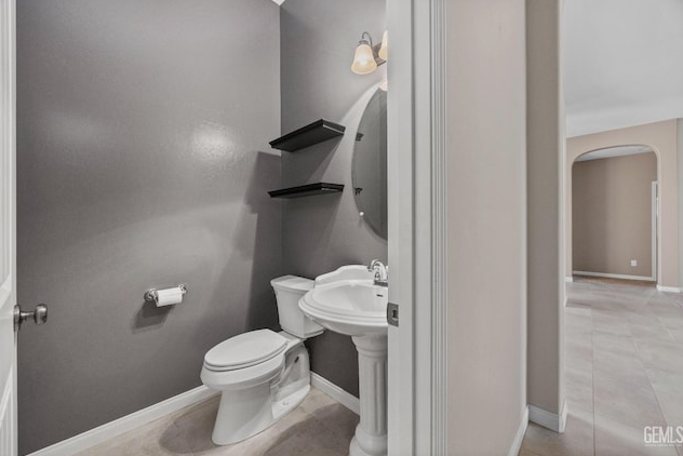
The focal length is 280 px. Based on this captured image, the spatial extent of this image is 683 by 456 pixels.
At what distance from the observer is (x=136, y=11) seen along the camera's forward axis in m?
1.60

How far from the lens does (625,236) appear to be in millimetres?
5614

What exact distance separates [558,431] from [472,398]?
1.11 metres

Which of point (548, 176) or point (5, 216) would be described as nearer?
point (5, 216)

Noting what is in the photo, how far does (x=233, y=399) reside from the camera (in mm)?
1465

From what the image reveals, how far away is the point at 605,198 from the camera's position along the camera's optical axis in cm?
574

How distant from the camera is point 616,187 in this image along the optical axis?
5615 mm

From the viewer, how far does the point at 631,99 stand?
3674mm

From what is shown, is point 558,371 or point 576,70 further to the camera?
point 576,70

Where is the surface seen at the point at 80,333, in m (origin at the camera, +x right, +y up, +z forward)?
(-1.33, -0.54, 1.43)

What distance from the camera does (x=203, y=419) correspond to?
1.62m

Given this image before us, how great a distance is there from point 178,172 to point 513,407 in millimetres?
2166

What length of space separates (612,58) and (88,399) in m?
4.98

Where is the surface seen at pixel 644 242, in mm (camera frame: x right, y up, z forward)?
(5793, -276, 5420)

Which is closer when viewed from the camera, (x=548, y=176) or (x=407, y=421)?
(x=407, y=421)

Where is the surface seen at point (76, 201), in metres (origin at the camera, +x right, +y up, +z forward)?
(-1.34, 0.13, 1.42)

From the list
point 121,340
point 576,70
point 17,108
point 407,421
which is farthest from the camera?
point 576,70

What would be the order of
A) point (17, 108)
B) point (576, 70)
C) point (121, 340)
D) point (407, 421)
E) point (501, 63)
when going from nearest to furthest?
point (407, 421) → point (501, 63) → point (17, 108) → point (121, 340) → point (576, 70)

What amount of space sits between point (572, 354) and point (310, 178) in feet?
8.33

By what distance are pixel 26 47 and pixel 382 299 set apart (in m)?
2.04

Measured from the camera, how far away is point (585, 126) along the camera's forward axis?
15.1 feet

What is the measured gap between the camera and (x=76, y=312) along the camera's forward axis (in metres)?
1.42

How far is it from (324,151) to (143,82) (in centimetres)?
111
